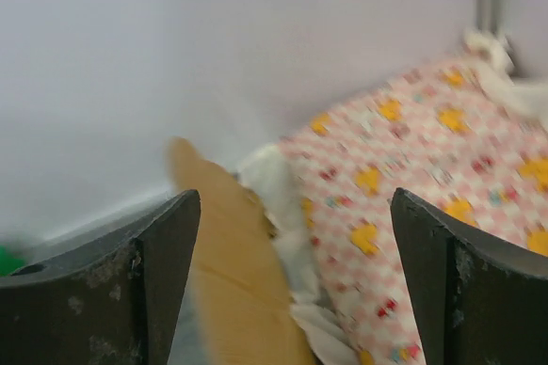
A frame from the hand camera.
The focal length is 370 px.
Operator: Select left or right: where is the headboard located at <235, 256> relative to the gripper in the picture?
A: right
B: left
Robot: B
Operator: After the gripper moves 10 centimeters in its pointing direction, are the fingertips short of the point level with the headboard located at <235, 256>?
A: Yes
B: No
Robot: B
